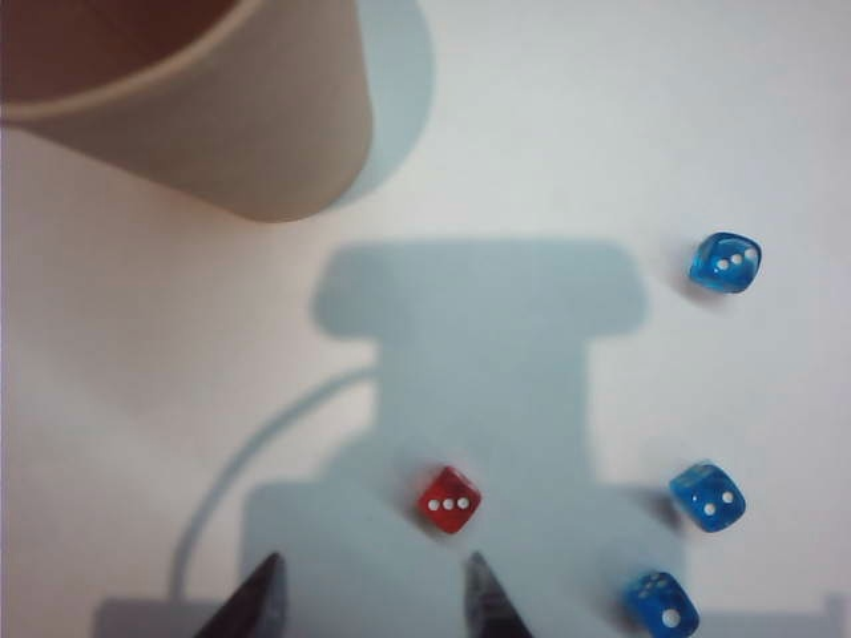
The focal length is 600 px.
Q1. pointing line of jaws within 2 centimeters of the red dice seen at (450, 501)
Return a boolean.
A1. False

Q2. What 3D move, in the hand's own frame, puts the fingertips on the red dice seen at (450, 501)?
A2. Right 1.2 centimeters, down 3.3 centimeters, forward 4.0 centimeters

